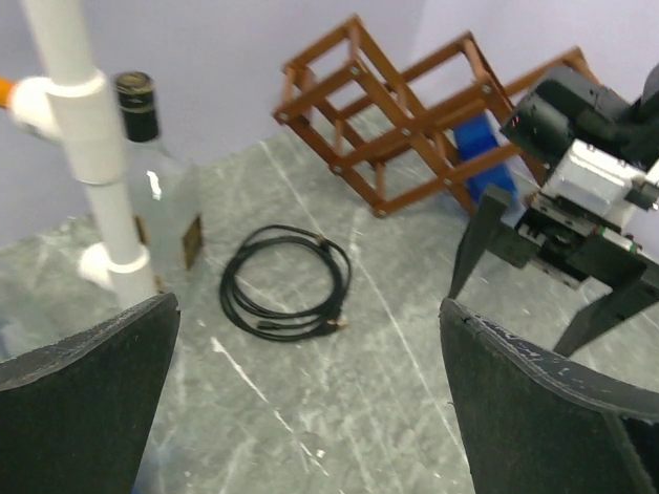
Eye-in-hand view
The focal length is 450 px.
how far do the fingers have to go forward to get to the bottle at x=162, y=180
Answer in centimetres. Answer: That'd be 22.1 centimetres.
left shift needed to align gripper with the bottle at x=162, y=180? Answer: Yes
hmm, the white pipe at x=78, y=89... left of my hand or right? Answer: Going by the photo, left.
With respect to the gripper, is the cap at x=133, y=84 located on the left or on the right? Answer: It's left for the cap at x=133, y=84.
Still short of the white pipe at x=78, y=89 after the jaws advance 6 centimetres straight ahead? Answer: Yes
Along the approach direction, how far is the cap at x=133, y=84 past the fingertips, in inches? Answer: 9.2 inches.
